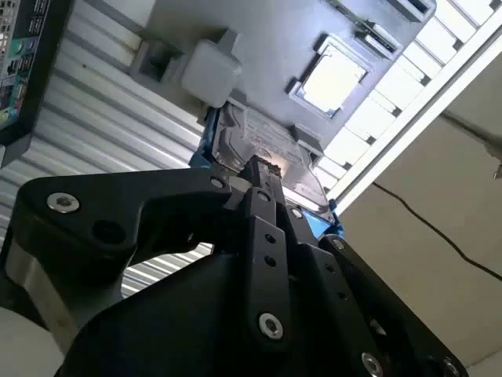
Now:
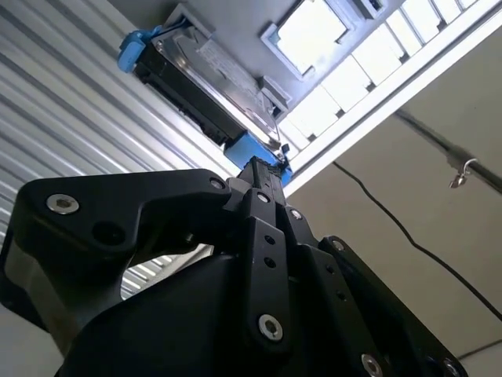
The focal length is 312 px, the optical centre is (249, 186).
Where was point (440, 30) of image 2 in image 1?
[457, 50]
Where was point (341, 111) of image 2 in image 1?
[372, 138]
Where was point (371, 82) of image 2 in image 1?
[396, 108]
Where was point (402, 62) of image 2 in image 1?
[424, 85]
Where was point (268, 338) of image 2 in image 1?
on the gripper
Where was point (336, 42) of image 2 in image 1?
[359, 83]
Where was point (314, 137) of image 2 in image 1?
[349, 165]
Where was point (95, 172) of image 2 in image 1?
hidden
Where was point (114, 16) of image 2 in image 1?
[156, 102]
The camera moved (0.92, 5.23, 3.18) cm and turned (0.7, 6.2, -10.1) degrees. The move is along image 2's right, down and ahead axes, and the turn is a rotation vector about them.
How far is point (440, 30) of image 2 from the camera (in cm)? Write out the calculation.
Same point in image 1: (457, 50)
Lens distortion: small
With the camera's turn undone = (457, 50) rotated by (-0.7, -6.2, 10.1) degrees = (429, 96)
Parallax in y = 96 - 30 = 66 px
Pixels from centre = 96 - 186 = -90 px
Depth = (focal length × move down - pixels from centre × move ahead) / parallax = (312 × 5.23 - (-90) × 3.18) / 66 = (1631.76 - (-286.2)) / 66 = 1917.96 / 66 = 29.1 cm
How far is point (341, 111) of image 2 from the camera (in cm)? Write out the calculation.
Same point in image 1: (372, 138)
Lens distortion: small
With the camera's turn undone = (372, 138) rotated by (-0.7, -6.2, 10.1) degrees = (340, 162)
Parallax in y = 162 - 111 = 51 px
Pixels from centre = 162 - 186 = -24 px
Depth = (focal length × move down - pixels from centre × move ahead) / parallax = (312 × 5.23 - (-24) × 3.18) / 51 = (1631.76 - (-76.32)) / 51 = 1708.08 / 51 = 33.5 cm
